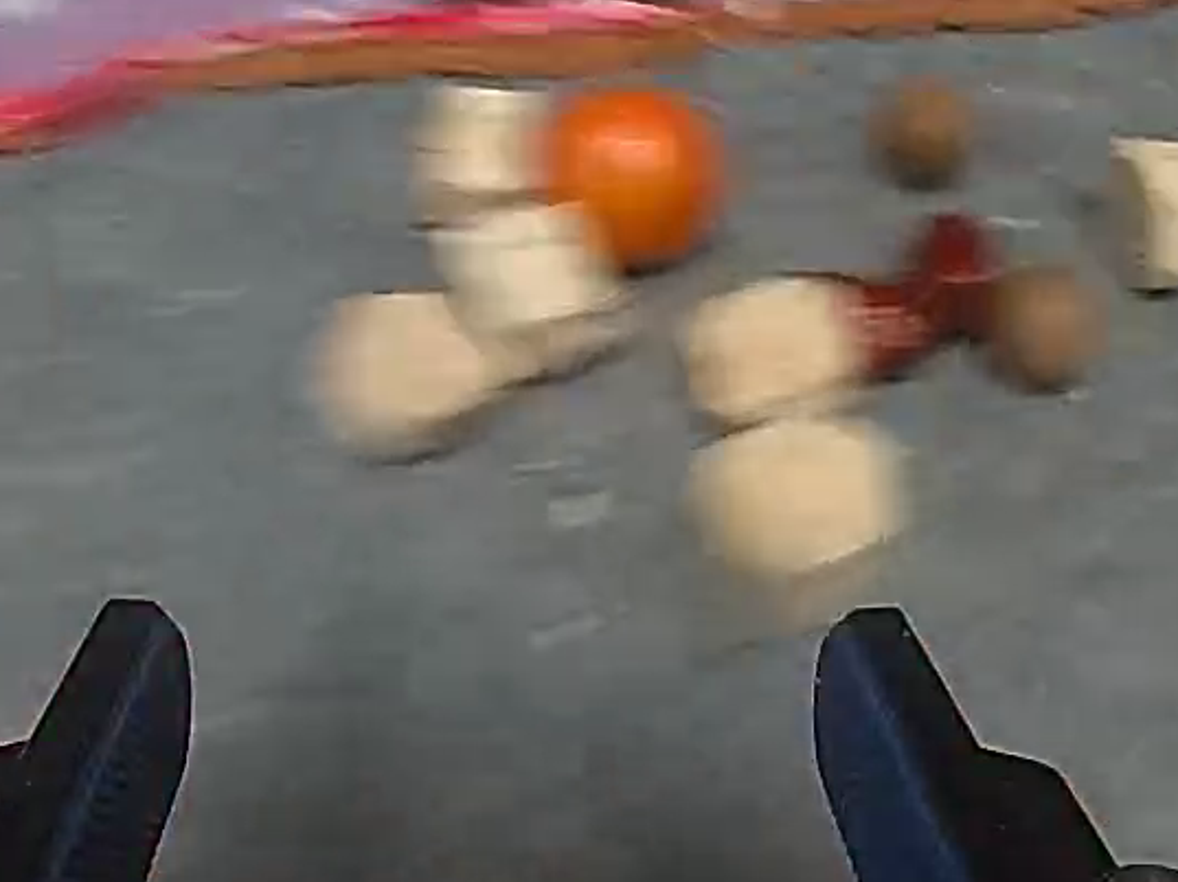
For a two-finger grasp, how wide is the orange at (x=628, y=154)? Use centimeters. 3.3 centimeters
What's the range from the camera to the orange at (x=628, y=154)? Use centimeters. 24.3 centimeters
